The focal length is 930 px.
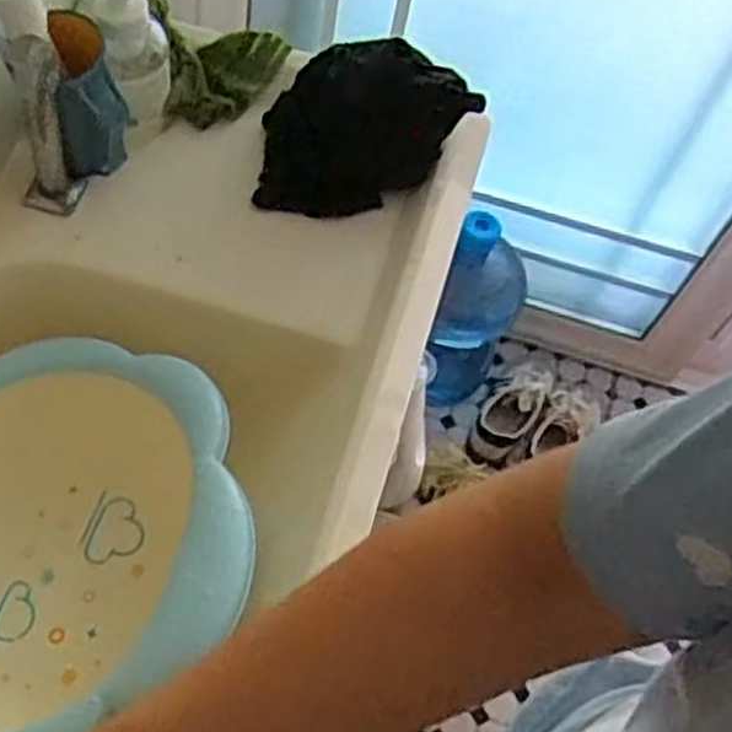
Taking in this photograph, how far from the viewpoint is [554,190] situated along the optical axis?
4.762 ft

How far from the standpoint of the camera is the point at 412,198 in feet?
2.518

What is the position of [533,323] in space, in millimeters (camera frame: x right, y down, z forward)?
(273, -71, 1656)

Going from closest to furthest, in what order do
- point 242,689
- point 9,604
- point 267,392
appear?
1. point 242,689
2. point 9,604
3. point 267,392

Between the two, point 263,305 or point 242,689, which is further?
point 263,305

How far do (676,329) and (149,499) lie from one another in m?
1.144

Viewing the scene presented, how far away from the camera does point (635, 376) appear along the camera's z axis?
5.614 feet

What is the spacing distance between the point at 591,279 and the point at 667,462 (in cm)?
130.3

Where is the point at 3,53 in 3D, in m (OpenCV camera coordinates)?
(-0.259, -0.223, 0.631)

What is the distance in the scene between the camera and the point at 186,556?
22.34 inches

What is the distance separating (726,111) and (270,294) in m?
0.936

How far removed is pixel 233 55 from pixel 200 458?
1.177 ft

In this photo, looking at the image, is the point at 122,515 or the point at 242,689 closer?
the point at 242,689

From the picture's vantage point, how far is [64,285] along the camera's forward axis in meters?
0.695

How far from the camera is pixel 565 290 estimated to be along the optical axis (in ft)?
5.241

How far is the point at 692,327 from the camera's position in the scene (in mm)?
1632

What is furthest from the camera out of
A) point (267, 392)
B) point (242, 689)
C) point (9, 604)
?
point (267, 392)

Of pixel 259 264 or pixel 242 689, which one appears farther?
pixel 259 264

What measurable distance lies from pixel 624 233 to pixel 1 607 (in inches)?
44.18

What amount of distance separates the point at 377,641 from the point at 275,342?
1.327 ft

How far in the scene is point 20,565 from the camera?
27.56 inches

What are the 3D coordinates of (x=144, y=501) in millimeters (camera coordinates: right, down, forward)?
(-179, 108, 722)

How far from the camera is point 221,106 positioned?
79.0 cm
